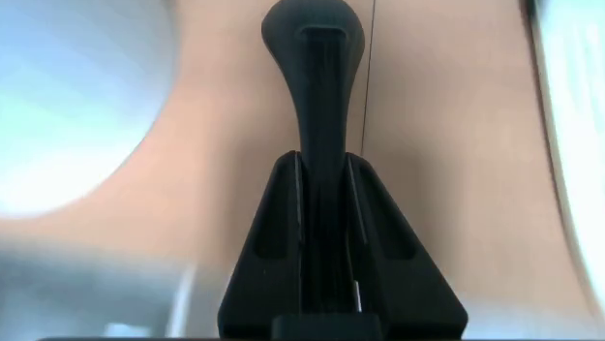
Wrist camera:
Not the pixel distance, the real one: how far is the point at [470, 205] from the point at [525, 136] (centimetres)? approx 5.2 centimetres
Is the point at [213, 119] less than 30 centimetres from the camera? yes
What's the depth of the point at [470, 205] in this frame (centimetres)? That's 16.7 centimetres.
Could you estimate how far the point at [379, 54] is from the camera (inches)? The depth is 8.0 inches.
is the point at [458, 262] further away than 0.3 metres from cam no
